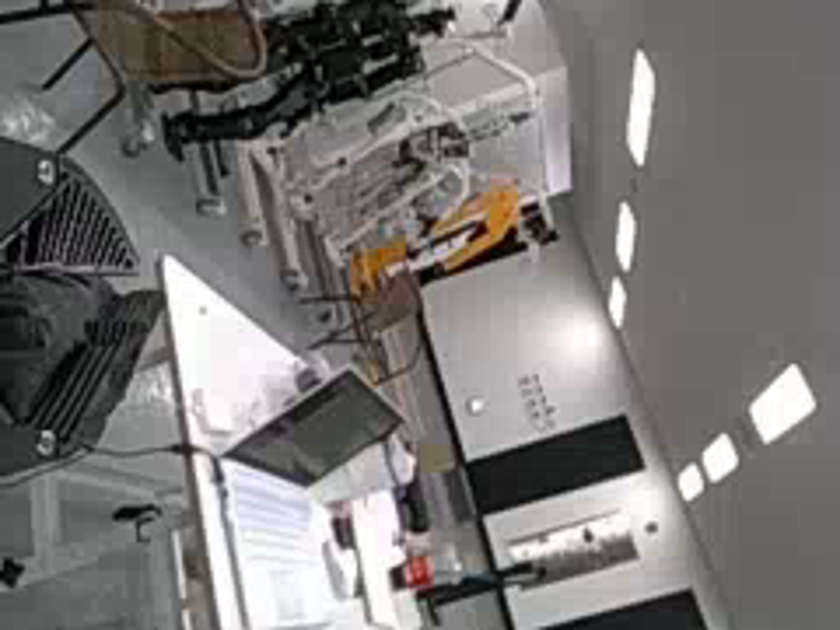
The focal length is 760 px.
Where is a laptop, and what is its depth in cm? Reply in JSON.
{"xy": [341, 418], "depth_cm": 123.2}
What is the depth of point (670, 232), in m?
6.193
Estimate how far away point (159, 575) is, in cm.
218.0
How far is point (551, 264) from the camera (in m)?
9.271
